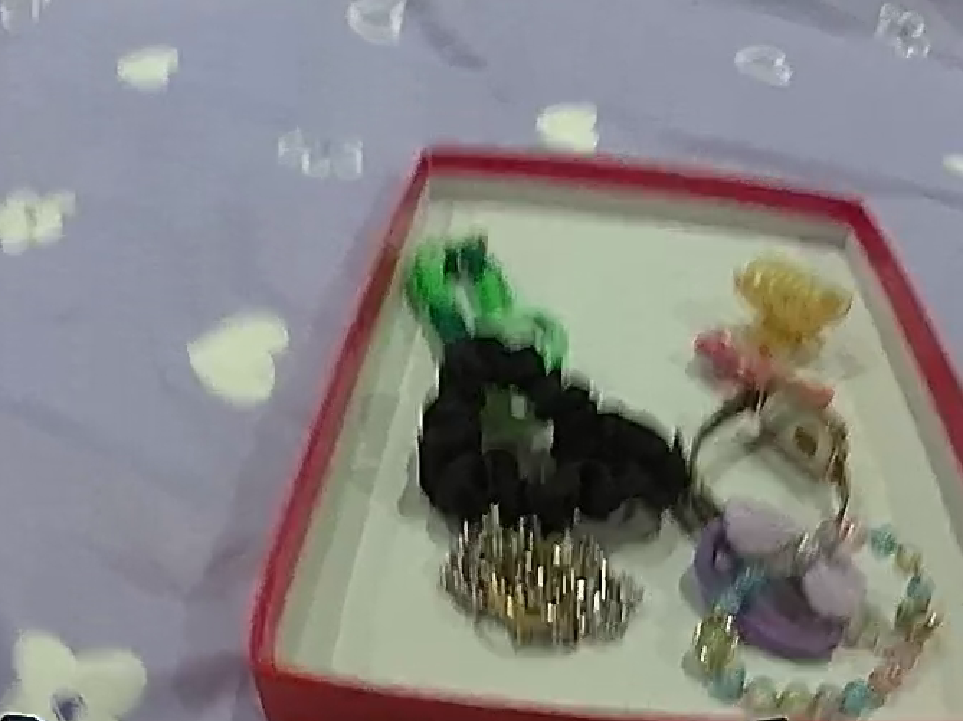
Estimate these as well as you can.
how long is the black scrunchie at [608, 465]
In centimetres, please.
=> 7.6 centimetres
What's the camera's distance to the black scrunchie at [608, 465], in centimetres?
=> 25.8 centimetres
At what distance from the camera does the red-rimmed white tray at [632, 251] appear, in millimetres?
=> 374 millimetres
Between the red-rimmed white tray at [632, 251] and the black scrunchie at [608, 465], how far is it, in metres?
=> 0.158 metres
